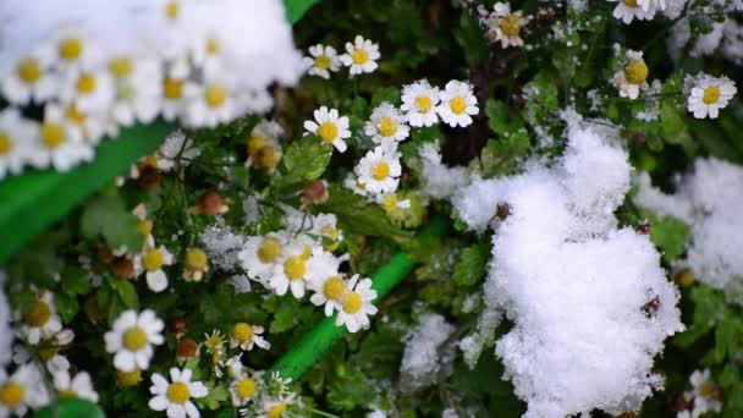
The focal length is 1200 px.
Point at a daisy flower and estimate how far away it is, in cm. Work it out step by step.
Location: (135, 339)
Opposite edges: (117, 368), (150, 311)
Size in pixels = √((150 - 117)² + (368 - 311)²) = 66 px
True size ≈ 2.2 cm
Distance = focal length · true size / size in pixels = 1200 · 2.2 / 66 = 40.0 cm
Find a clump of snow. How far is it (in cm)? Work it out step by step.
Location: (427, 353)
Opposite edges: (413, 390), (440, 315)
Size in pixels = √((440 - 413)² + (390 - 315)²) = 80 px
True size ≈ 3.3 cm
Distance = focal length · true size / size in pixels = 1200 · 3.3 / 80 = 49.5 cm
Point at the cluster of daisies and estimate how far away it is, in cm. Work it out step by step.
Location: (395, 132)
Opposite edges: (345, 181), (471, 87)
Size in pixels = √((471 - 345)² + (181 - 87)²) = 157 px
True size ≈ 6.0 cm
Distance = focal length · true size / size in pixels = 1200 · 6.0 / 157 = 45.9 cm
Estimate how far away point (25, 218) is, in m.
0.358
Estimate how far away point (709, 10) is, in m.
0.508
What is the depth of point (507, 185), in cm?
49.3
